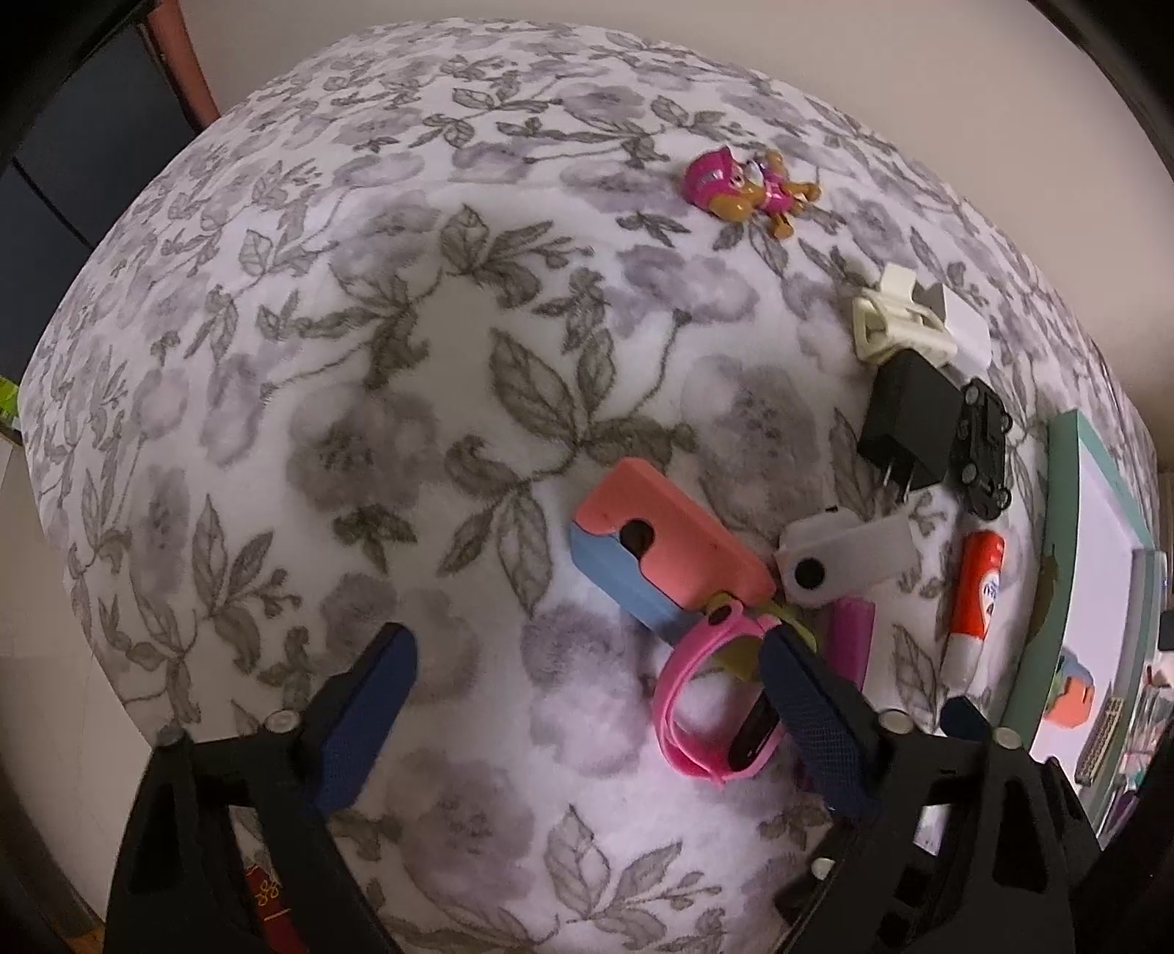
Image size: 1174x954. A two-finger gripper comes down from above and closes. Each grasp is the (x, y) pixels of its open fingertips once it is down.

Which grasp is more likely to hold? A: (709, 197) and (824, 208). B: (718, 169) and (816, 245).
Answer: B

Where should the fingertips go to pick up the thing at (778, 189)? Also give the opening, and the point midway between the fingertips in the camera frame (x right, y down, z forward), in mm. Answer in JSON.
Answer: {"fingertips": [[671, 175], [823, 222]], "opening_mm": 90, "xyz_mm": [91, -169, 192]}

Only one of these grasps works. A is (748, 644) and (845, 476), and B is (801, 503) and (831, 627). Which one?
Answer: B

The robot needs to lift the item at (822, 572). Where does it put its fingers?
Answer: [[806, 508], [836, 618]]

